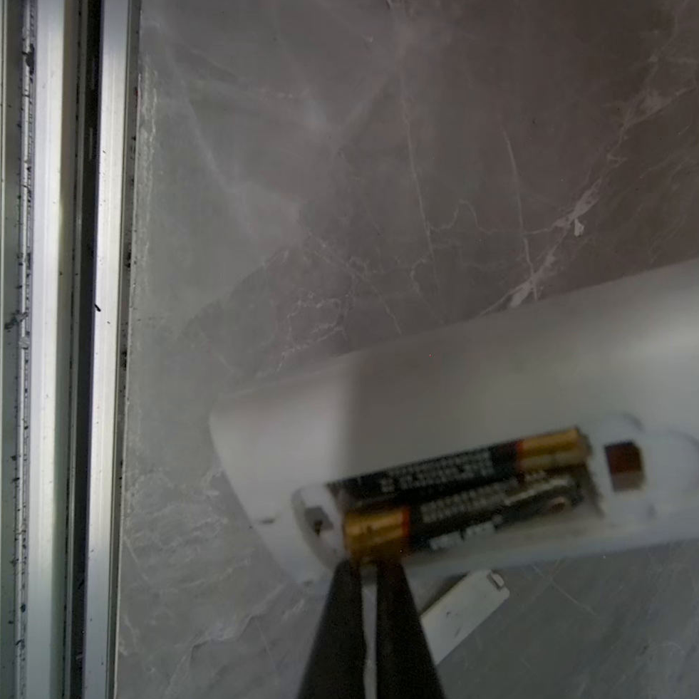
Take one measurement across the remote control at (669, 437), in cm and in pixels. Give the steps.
True span ~ 4.4 cm
Endpoints: (640, 274), (688, 539)
Span in the image = sqrt((688 - 640)**2 + (539 - 274)**2) = 269 px
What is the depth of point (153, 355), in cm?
18.7
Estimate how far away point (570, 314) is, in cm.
7.5
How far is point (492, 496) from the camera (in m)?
0.087
